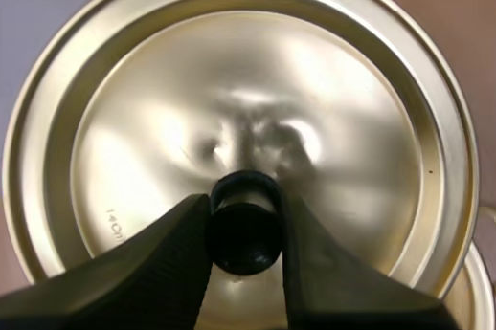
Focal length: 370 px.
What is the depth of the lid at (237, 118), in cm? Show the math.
Physical size ≈ 16.7 cm
Edge pixels: (14, 110), (471, 128)
Size in the image = √((471 − 14)² + (128 − 110)²) = 457 px
Distance = focal length × physical size / size in the image = 370 × 16.7 / 457 = 13.5 cm
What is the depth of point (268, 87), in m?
0.147
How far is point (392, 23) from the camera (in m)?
0.139
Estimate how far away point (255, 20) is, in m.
0.146
